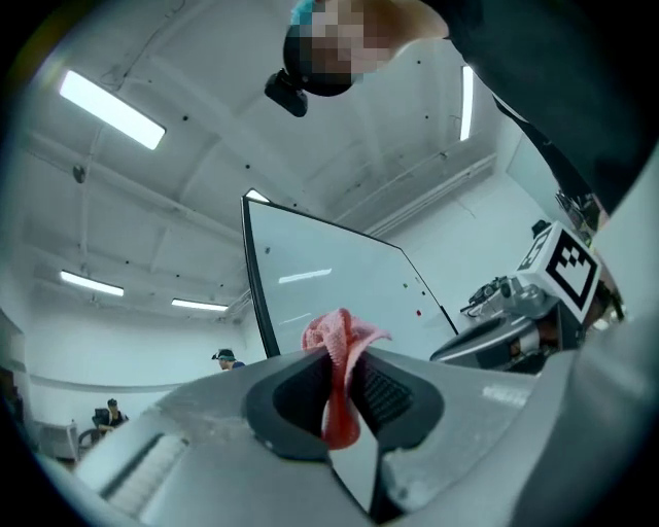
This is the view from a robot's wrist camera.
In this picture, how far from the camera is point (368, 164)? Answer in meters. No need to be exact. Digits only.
2.7
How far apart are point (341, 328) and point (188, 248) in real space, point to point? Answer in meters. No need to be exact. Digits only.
3.4
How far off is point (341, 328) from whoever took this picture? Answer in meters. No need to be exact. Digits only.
0.1
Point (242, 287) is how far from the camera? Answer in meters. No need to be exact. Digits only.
3.7
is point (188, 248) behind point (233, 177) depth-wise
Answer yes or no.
Yes
